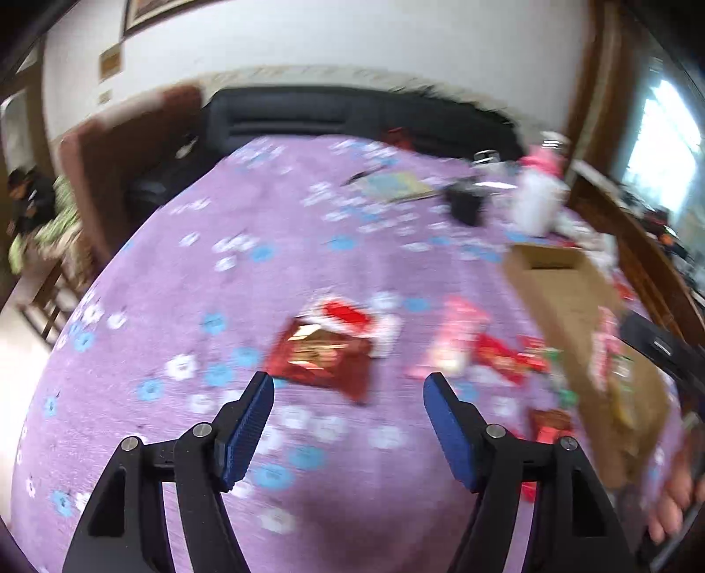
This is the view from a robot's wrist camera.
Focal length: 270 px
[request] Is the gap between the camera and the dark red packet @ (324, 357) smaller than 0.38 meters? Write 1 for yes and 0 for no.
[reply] 1
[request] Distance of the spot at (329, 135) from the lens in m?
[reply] Looks like 1.177 meters.
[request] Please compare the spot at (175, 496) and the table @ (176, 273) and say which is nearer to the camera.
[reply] Pretty sure it's the spot at (175, 496).
